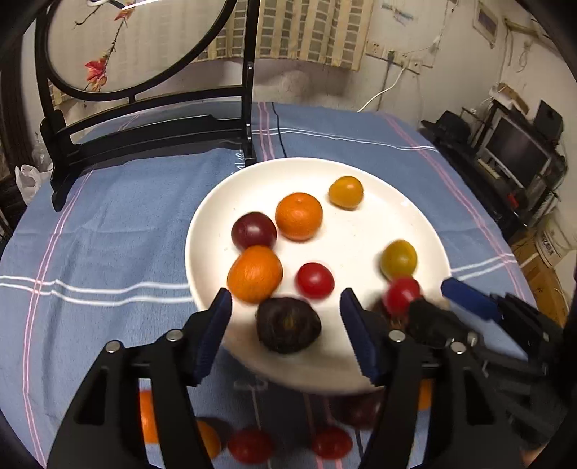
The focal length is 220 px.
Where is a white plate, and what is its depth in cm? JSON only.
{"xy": [361, 231], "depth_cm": 23.8}
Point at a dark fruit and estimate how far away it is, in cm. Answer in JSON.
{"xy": [289, 325], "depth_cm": 13.9}
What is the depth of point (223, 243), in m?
0.202
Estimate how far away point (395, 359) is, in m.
0.063
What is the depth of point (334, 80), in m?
0.809
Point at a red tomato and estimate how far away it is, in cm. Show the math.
Position in the image: (315, 280)
Edge pixels: (295, 281), (334, 281)
Size in the image = 334 - 295 = 39 px
True size ~ 3.0 cm
Depth = focal length * true size / size in the image = 220 * 3.0 / 39 = 16.9 cm
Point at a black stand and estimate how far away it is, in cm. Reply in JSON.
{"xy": [162, 133], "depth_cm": 26.7}
